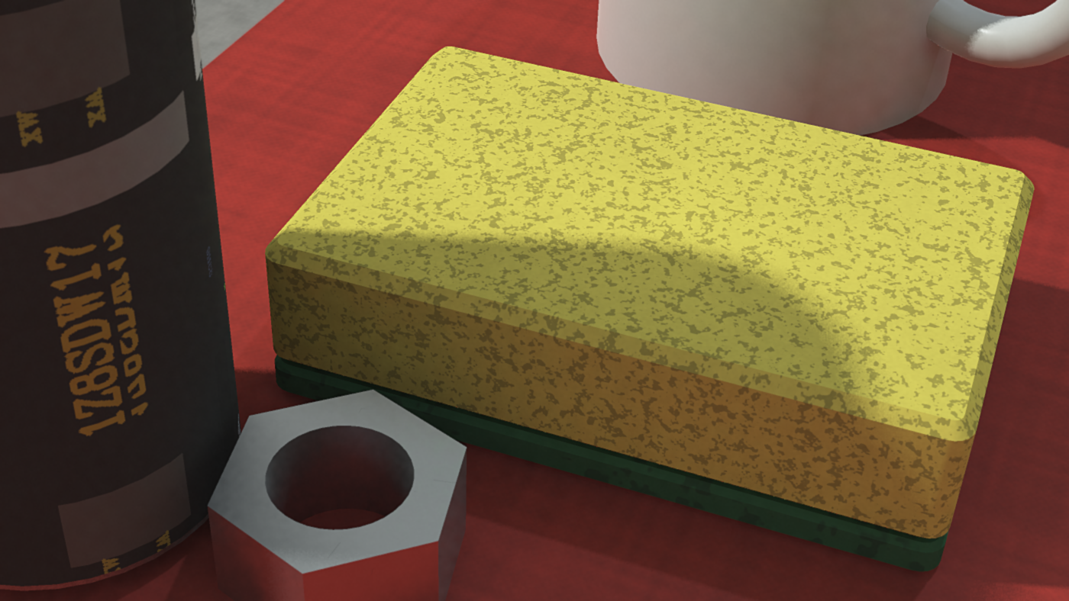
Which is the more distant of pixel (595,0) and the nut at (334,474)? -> pixel (595,0)
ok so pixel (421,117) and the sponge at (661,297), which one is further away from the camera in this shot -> pixel (421,117)
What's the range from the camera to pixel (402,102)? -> approx. 28.2 centimeters
